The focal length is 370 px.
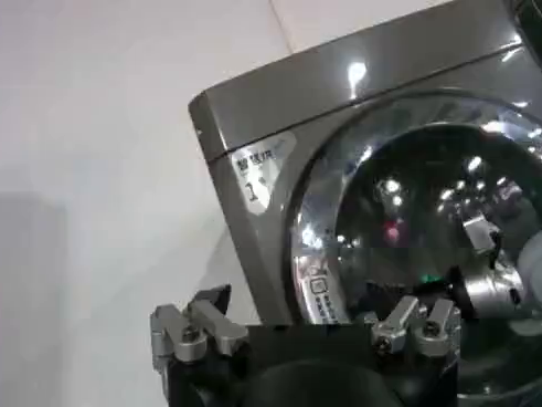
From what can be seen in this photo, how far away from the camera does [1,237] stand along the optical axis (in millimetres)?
1474

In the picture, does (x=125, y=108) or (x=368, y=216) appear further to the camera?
(x=125, y=108)

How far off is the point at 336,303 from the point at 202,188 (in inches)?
40.92

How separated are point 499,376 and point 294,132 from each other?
0.54 m

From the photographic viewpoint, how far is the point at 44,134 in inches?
62.49

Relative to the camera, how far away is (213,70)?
165.6cm

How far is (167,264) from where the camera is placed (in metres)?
1.44

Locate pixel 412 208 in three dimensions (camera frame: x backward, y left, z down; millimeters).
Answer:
(-661, -261, 9)

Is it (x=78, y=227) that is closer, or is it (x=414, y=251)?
(x=414, y=251)

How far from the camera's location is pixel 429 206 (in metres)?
0.66

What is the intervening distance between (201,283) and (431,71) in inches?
42.67

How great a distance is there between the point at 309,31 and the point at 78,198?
1255 millimetres

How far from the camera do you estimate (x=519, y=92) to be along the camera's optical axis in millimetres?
682

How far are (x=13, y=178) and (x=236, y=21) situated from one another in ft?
3.89

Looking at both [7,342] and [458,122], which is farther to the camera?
[7,342]

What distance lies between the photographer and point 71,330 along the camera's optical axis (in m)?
1.38

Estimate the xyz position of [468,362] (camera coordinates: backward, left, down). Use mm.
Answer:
(-605, -340, 272)

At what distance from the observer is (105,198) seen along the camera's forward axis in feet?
4.95

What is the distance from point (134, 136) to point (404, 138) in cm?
125.8

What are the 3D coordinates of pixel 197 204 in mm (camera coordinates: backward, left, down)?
(-1496, 298, 2)

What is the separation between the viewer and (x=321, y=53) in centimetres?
68.6
